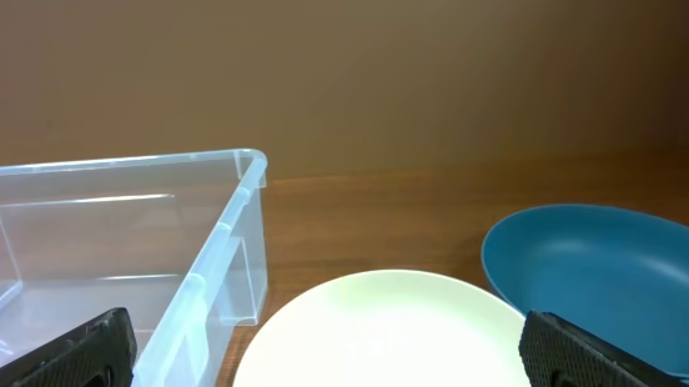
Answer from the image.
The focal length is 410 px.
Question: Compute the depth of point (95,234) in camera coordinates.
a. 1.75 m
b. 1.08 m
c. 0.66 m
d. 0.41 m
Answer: d. 0.41 m

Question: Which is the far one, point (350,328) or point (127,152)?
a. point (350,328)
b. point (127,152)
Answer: b. point (127,152)

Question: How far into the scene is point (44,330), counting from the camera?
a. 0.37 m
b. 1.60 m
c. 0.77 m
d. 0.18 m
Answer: a. 0.37 m

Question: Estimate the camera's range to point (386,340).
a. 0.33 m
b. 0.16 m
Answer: a. 0.33 m

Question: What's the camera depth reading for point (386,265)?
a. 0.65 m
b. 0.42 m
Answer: b. 0.42 m

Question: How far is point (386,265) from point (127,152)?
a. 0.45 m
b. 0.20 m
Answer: a. 0.45 m

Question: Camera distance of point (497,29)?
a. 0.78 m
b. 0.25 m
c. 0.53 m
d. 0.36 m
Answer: c. 0.53 m

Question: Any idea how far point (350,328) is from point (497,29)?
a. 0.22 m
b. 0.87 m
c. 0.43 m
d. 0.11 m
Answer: c. 0.43 m

